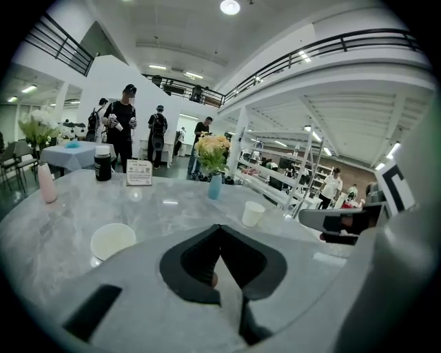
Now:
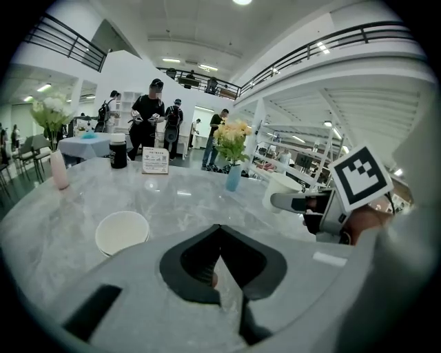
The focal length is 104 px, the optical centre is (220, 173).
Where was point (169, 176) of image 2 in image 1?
[153, 188]
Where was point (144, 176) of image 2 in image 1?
[129, 188]
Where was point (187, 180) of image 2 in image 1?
[170, 190]
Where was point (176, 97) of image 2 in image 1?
[158, 104]
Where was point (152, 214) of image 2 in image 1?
[138, 225]
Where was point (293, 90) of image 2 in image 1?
[274, 98]
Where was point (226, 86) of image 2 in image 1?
[210, 94]
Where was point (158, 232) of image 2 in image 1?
[145, 241]
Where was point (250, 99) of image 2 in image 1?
[233, 107]
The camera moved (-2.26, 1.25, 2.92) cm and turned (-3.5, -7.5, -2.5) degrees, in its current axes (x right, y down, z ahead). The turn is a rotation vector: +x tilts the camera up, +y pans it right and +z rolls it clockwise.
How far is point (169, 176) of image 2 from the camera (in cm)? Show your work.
Same point in image 1: (153, 188)
Lens distortion: too large to triangulate
Depth by eye ~ 44.4 cm
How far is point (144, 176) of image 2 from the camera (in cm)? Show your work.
Same point in image 1: (129, 188)
Lens distortion: too large to triangulate
Depth by eye ~ 38.5 cm
